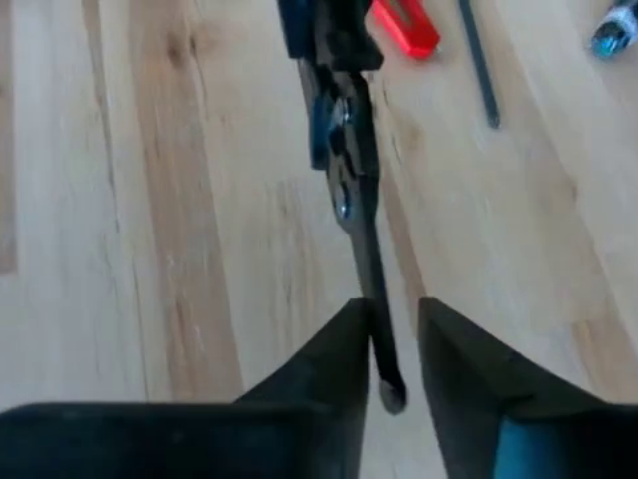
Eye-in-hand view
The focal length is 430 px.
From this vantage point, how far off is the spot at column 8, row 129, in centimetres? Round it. 22 centimetres
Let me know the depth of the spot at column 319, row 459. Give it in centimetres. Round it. 4 centimetres
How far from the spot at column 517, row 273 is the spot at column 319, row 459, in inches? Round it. 7 inches
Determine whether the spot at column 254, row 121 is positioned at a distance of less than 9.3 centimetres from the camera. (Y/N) N
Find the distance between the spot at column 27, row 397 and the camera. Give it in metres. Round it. 0.18 metres
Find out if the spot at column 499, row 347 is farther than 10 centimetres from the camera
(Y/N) N
